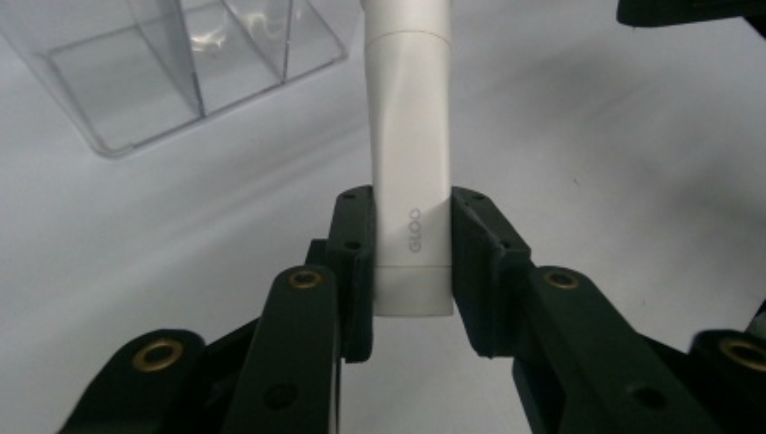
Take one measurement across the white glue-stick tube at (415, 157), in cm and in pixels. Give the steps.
True size ≈ 1.7 cm
Edges: (373, 158), (449, 157)
Apparent size = √((449 - 373)² + (158 - 157)²) = 76 px
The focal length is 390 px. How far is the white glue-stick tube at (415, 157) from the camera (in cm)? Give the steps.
Depth = focal length × true size / apparent size = 390 × 1.7 / 76 = 8.7 cm
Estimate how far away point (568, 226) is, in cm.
21.4
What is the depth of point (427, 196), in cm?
8.9
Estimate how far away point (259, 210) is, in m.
0.168
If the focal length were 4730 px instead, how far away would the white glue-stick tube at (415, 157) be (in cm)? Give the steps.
Depth = focal length × true size / apparent size = 4730 × 1.7 / 76 = 105.8 cm
